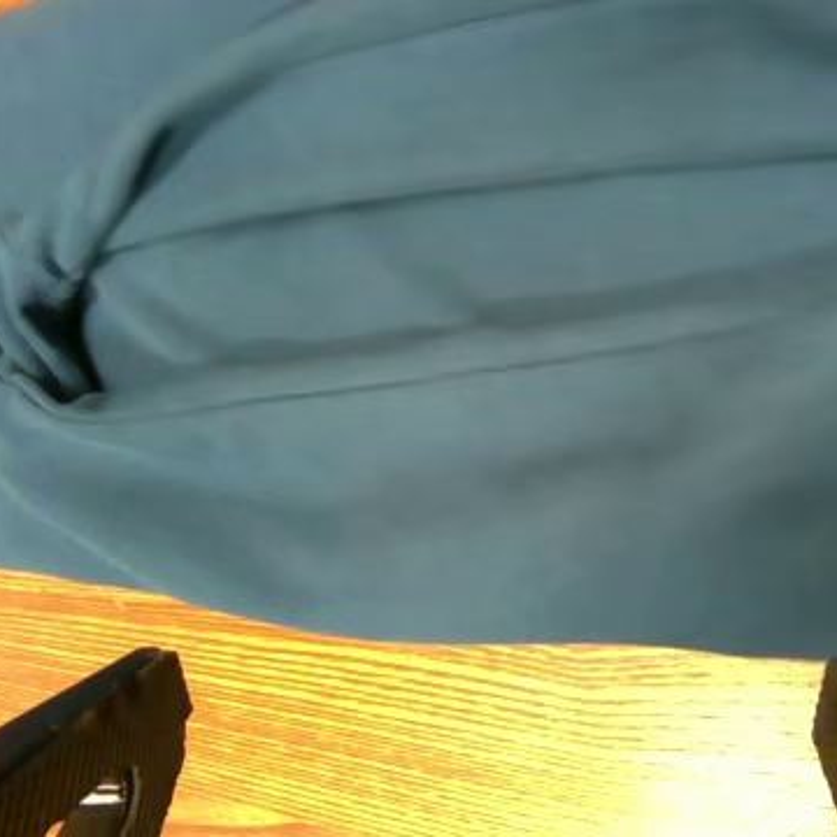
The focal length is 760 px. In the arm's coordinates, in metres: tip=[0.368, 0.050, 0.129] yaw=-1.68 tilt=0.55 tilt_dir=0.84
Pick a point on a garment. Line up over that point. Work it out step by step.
Garment: at (442, 322)
Spot straight below the gripper: (714, 484)
Offset right in the image ≈ -0.093 m
Offset up in the image ≈ 0.046 m
Image right, in the arm's axes = (cos(yaw), sin(yaw)) = (cos(-1.68), sin(-1.68)) = (-0.109, -0.994)
Image up, in the arm's axes = (-sin(yaw), cos(yaw)) = (0.994, -0.109)
Move = offset right × image right + offset up × image up = -0.093 × (-0.109, -0.994) + 0.046 × (0.994, -0.109) = (0.056, 0.087) m
New position = tip + move = (0.368, 0.050) + (0.056, 0.087) = (0.424, 0.137) m
Distance to move = √(0.056² + 0.087²) = 0.103 m
Lined up to begin with (within 0.02 m)? 0.103 ≥ 0.02, so no
